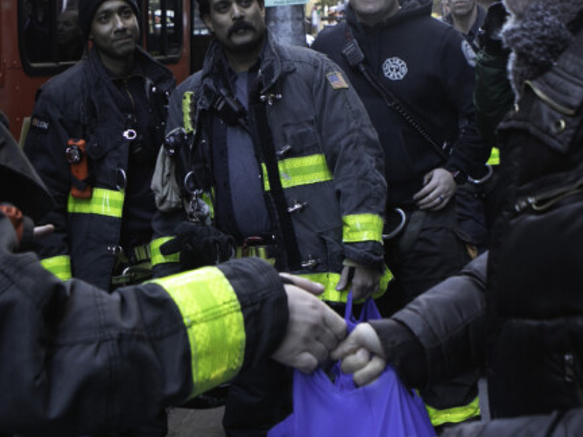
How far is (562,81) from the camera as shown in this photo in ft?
4.81

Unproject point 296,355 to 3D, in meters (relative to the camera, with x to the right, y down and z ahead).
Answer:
(0.01, 0.30, 1.98)

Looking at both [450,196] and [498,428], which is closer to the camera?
[498,428]

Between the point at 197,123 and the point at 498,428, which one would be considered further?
the point at 197,123

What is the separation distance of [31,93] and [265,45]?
5.75 ft

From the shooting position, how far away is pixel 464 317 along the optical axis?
2.08m

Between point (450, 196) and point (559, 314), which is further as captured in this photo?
point (450, 196)

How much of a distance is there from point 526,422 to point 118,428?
0.65 m

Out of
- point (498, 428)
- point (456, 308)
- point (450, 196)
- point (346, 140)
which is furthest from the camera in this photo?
point (450, 196)

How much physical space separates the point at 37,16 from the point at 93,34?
76cm

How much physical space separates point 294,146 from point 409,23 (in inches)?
51.9

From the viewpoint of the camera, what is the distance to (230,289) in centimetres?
170

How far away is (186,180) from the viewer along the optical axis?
394 centimetres

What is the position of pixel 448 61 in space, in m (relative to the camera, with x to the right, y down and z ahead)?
(0.80, -0.80, 4.66)

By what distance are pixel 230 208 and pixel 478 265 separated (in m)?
1.93

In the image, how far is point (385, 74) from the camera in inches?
183

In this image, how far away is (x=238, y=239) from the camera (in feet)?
13.0

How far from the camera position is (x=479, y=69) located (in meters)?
3.94

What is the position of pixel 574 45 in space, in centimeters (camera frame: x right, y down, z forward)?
(45, -28, 148)

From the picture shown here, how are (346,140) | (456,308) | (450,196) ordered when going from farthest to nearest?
(450,196), (346,140), (456,308)

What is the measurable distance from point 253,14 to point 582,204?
285 cm

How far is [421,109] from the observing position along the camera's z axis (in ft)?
15.2

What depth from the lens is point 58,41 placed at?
5.41m
